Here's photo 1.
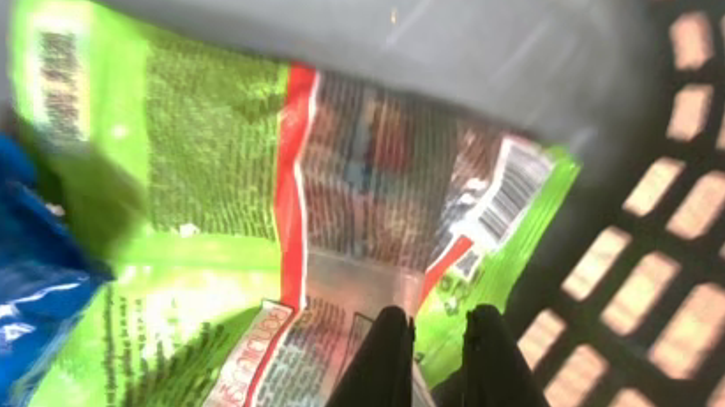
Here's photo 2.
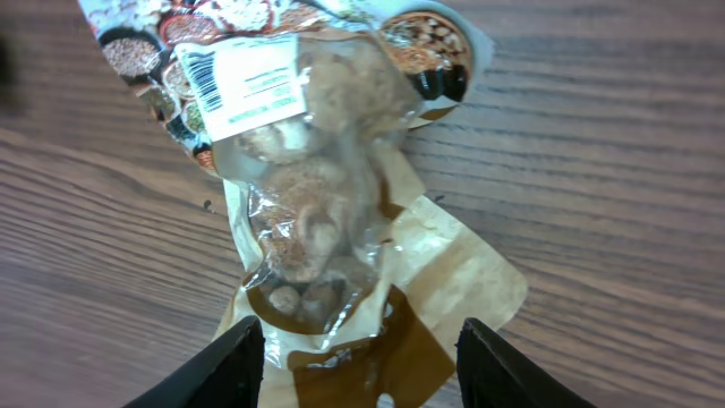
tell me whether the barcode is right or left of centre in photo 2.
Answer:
Left
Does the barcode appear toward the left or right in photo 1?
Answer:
Right
